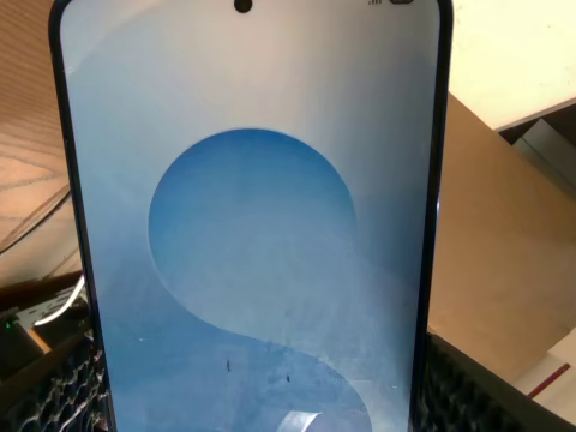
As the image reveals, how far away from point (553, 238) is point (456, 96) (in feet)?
1.22

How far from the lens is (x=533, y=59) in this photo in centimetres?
63.1

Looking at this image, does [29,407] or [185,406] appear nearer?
[29,407]

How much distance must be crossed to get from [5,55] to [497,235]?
924 millimetres

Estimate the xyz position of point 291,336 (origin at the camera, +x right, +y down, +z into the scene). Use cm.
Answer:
(0.0, 2.6, 8.5)

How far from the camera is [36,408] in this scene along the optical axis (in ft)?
0.21

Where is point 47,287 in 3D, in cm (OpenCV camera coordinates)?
(-34.9, 10.4, 53.9)

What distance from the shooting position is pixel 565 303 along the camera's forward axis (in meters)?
0.86

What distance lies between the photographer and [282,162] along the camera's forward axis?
75 millimetres

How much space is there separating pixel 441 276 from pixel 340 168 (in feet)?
2.95

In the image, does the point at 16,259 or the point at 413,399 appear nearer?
the point at 413,399

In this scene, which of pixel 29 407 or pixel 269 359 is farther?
pixel 269 359

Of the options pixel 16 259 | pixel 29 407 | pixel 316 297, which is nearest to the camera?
pixel 29 407

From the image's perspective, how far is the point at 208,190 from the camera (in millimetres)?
76

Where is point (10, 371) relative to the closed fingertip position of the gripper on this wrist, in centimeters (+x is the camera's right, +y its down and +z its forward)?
(-29.6, 13.6, 30.7)

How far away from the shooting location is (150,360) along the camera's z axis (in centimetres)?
8.4

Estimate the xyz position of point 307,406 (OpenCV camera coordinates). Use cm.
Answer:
(0.4, 4.4, 8.9)

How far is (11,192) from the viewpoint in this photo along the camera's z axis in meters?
0.32

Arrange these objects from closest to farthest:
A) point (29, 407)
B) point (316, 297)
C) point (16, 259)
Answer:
point (29, 407) < point (316, 297) < point (16, 259)

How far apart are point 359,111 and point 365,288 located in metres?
0.04

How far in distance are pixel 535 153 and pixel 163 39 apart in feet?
3.28

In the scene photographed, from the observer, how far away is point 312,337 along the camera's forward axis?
8.5cm

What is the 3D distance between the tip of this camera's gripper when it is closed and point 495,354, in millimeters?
944

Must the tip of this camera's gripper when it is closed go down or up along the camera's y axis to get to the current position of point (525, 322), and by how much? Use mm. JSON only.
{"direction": "down", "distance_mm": 195}

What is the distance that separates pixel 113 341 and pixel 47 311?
52.4 cm

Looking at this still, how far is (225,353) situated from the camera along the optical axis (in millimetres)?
85

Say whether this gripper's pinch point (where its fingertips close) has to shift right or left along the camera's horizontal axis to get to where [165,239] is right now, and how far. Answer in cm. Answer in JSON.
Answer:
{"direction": "left", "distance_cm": 1.7}
